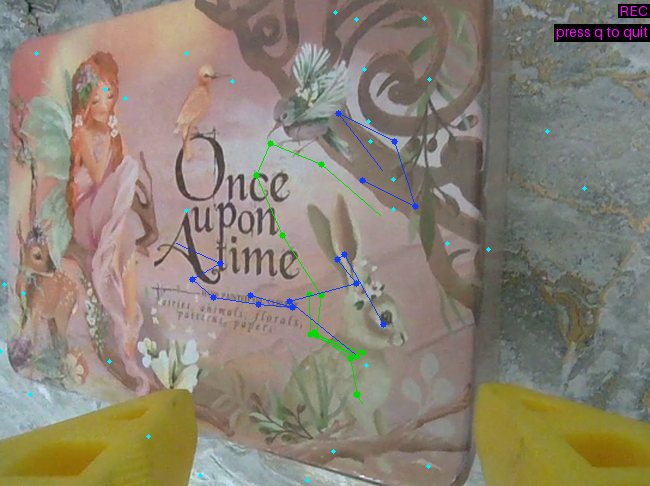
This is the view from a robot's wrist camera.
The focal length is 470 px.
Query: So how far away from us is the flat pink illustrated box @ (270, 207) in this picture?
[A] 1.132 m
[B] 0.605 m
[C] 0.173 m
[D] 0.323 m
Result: C
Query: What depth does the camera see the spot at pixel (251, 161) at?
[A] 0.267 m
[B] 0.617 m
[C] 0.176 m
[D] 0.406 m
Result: C
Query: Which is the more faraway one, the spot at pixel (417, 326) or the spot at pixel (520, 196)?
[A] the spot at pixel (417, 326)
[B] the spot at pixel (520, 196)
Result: B
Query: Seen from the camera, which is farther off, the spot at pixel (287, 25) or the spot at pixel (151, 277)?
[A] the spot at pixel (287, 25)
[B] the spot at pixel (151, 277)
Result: B
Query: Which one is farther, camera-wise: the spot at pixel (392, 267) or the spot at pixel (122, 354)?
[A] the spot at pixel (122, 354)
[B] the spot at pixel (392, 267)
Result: A
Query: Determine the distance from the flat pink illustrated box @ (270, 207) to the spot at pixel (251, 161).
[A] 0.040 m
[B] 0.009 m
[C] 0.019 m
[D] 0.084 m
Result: C
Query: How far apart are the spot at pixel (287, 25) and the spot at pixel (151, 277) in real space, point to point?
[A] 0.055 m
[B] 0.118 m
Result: B
